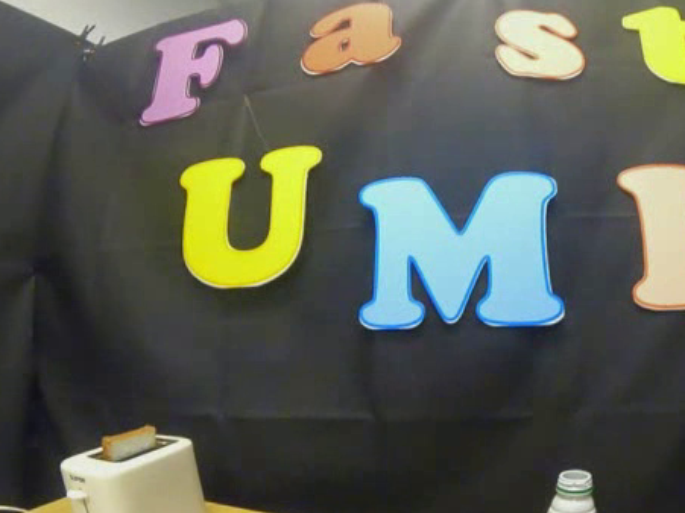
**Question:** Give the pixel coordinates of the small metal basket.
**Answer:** I can't see the small metal basket here.

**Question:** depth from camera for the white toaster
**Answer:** 55.9 centimeters.

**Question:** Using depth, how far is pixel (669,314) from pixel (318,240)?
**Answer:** 62.0 centimeters.

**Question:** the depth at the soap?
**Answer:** I can't spot any soap.

